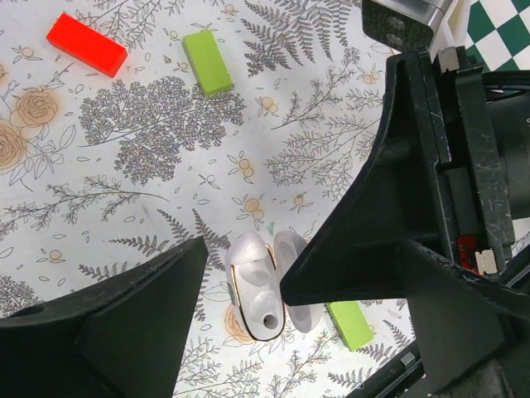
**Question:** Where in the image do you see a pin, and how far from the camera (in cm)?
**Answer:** There isn't a pin in this view.

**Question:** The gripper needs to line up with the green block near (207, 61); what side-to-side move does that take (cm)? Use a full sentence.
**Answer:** Lining my fingers up with the green block near (207, 61) takes a sideways move of 8.2 cm to the left.

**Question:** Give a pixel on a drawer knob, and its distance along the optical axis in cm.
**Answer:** There isn't a drawer knob in this view.

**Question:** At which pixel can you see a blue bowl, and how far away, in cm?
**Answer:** I don't see a blue bowl.

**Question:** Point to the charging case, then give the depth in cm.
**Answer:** (253, 287), 18.0 cm

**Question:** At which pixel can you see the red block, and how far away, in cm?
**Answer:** (86, 44), 27.6 cm

